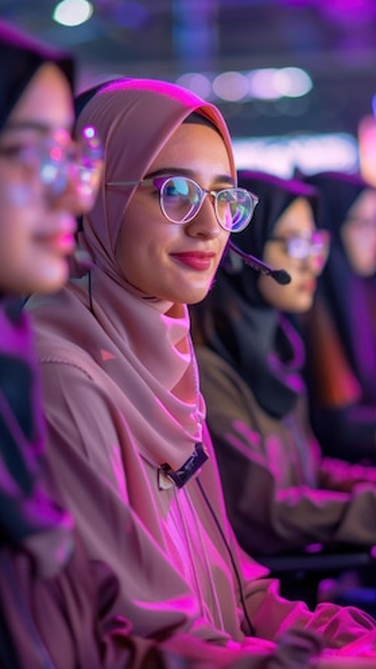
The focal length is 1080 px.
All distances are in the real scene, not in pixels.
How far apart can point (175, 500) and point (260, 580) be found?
1.04ft

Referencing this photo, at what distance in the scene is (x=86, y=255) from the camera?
1.59 meters

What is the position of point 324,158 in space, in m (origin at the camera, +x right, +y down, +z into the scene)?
(1.64, -2.13, 13.01)

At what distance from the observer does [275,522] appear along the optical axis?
223 centimetres

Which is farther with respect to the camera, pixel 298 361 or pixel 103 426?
pixel 298 361

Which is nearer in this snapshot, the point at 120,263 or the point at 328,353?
the point at 120,263

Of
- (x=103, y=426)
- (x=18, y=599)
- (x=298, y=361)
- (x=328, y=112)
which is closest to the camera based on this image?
(x=18, y=599)

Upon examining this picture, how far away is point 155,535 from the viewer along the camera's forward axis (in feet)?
4.59

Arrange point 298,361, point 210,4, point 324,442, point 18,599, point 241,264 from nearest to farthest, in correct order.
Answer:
1. point 18,599
2. point 241,264
3. point 298,361
4. point 324,442
5. point 210,4

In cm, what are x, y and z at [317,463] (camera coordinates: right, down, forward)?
(33, 33, 272)

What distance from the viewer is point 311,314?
351 centimetres

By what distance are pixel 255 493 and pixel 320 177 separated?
1.66m

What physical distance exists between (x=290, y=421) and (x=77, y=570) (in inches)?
55.0

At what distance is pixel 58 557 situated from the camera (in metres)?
1.01

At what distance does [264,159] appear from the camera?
1199cm

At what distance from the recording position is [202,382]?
2170mm

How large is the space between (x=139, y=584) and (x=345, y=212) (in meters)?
2.50

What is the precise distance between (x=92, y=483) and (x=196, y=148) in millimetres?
525

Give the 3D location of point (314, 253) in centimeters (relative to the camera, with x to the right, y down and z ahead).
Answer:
(32, -20, 272)

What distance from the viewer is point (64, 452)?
1.29 metres

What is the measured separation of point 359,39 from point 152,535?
363 inches

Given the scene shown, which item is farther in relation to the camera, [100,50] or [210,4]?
[100,50]

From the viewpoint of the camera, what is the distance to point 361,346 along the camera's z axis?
12.2 feet
